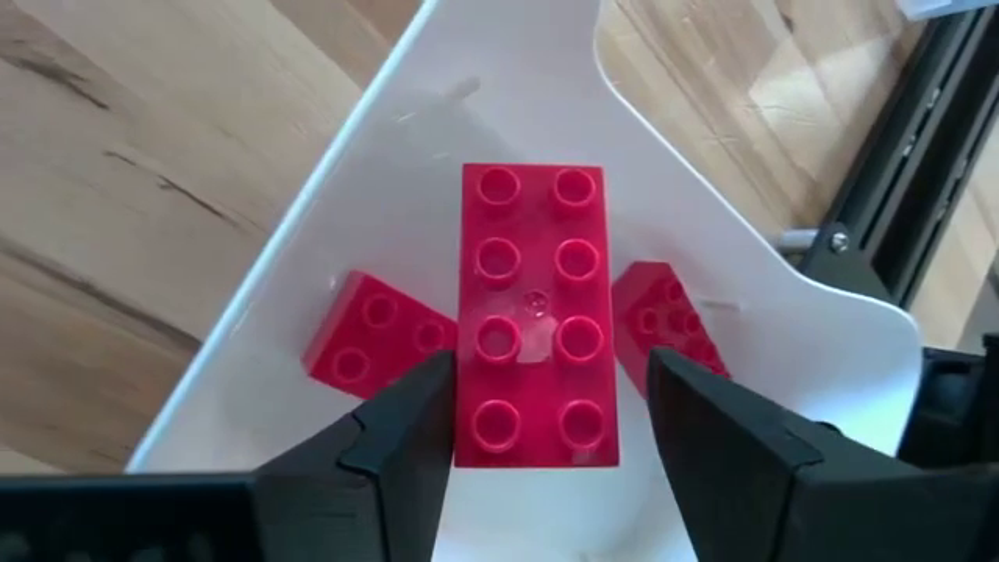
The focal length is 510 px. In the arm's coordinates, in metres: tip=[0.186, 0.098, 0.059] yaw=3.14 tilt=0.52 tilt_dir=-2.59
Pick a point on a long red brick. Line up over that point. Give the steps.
Long red brick: pixel (533, 317)
Where the gripper would land: (557, 368)
Error right in the image ≈ -0.008 m
Error up in the image ≈ 0.012 m
Image right, in the arm's axes = (cos(yaw), sin(yaw)) = (cos(3.14), sin(3.14)) = (-1.000, 0.002)
Image up, in the arm's axes = (-sin(yaw), cos(yaw)) = (-0.002, -1.000)
Move = error right × image right + error up × image up = -0.008 × (-1.000, 0.002) + 0.012 × (-0.002, -1.000) = (0.008, -0.012) m
Target = tip + move = (0.186, 0.098) + (0.008, -0.012) = (0.194, 0.086) m
Length of the move = √(0.008² + (-0.012)²) = 0.014 m
Already lined up (within 0.02 m)? 0.014 < 0.02, so yes
